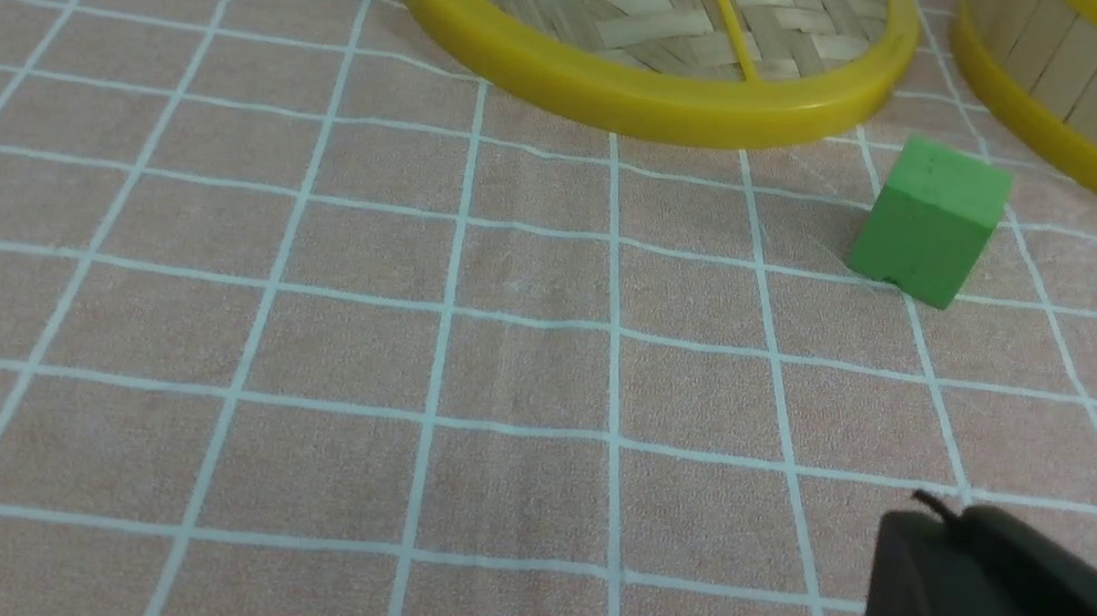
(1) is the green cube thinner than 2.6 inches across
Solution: yes
